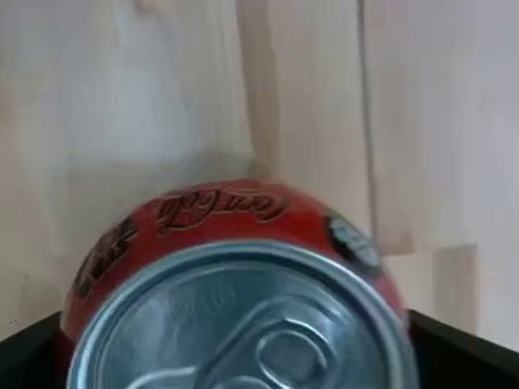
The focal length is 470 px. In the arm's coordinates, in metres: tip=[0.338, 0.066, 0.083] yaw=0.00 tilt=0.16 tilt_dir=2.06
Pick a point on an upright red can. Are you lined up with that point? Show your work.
Upright red can: at (237, 365)
Going straight down, the gripper lands at: (244, 332)
Offset right in the picture ≈ -0.002 m
Offset up in the picture ≈ 0.010 m (measured in the arm's xy plane; from this camera angle, the point appears below the landing spot)
Picture right, in the arm's axes = (cos(yaw), sin(yaw)) = (cos(0.00), sin(0.00)) = (1.000, 0.000)
Picture up, in the arm's axes = (-sin(yaw), cos(yaw)) = (0.000, 1.000)
Move = offset right × picture right + offset up × picture up = -0.002 × (1.000, 0.000) + 0.010 × (0.000, 1.000) = (-0.002, 0.010) m
Goal = tip + move = (0.338, 0.066) + (-0.002, 0.010) = (0.336, 0.076) m
Distance to move = √((-0.002)² + 0.010²) = 0.010 m
Lined up (within 0.02 m)? 0.010 < 0.02, so yes
